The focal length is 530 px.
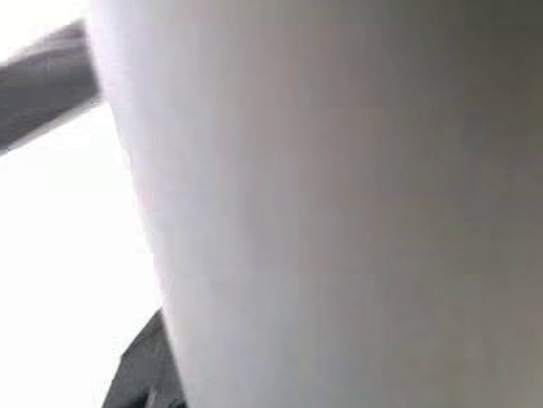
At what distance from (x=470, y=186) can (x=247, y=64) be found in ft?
0.07

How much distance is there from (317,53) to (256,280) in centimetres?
2.1

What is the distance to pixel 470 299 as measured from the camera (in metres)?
0.05

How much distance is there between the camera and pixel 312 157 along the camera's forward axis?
1.67 inches

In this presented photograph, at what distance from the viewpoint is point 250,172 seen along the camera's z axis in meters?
0.04

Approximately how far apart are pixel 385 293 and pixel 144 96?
0.03 meters

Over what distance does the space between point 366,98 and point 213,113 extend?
0.01 meters

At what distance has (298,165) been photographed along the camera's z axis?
0.04 metres

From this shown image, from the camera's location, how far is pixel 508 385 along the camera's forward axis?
52 mm

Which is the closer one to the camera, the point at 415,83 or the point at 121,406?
the point at 415,83

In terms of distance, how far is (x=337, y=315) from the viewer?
48 millimetres

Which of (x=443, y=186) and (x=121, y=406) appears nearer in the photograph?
(x=443, y=186)

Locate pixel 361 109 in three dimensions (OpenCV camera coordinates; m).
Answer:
(0.007, -0.007, 0.040)

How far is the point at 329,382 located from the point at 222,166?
0.080 feet

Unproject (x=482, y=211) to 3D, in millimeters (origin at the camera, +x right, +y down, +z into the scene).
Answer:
(18, 1, 43)

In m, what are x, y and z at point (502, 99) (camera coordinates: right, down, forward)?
(0.018, -0.008, 0.039)

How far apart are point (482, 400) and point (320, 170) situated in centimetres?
3.1

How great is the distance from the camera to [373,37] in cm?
3.8

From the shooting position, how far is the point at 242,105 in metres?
0.04

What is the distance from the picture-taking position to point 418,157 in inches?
1.62
